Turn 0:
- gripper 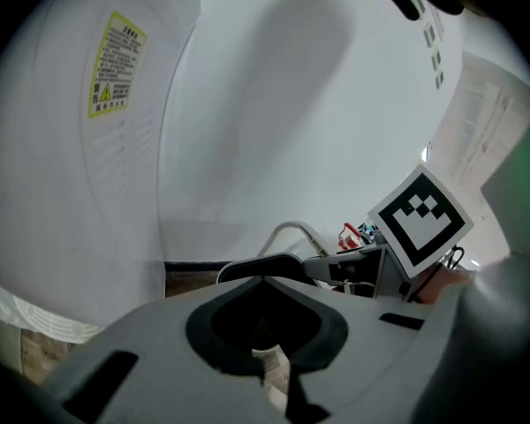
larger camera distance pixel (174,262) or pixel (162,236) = pixel (174,262)
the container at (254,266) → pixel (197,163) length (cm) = 24.1
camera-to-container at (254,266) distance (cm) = 18.9
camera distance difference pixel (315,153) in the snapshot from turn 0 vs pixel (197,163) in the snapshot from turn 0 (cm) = 8.2
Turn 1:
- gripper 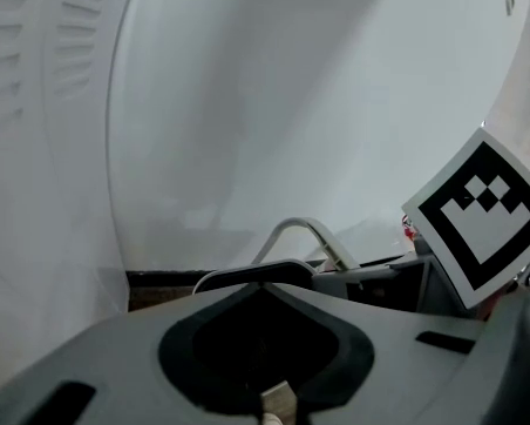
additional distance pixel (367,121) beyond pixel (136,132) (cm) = 10.8
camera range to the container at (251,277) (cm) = 19.4
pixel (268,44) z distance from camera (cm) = 15.7
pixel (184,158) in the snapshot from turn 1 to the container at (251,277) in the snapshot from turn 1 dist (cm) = 18.3
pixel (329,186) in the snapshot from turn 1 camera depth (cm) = 39.3
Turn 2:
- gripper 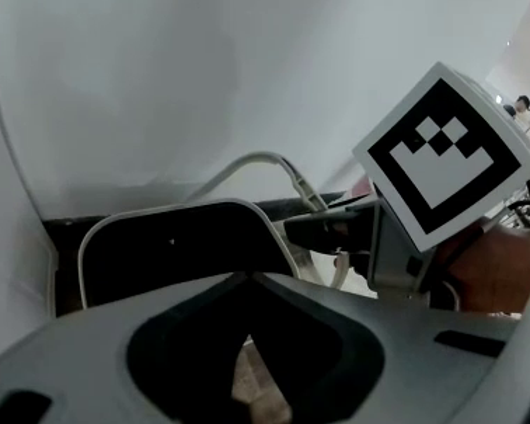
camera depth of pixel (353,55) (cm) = 23.8
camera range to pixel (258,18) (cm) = 15.4
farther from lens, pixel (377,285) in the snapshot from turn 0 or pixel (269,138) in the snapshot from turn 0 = pixel (269,138) in the snapshot from turn 0
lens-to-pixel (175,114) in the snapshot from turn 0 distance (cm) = 18.1
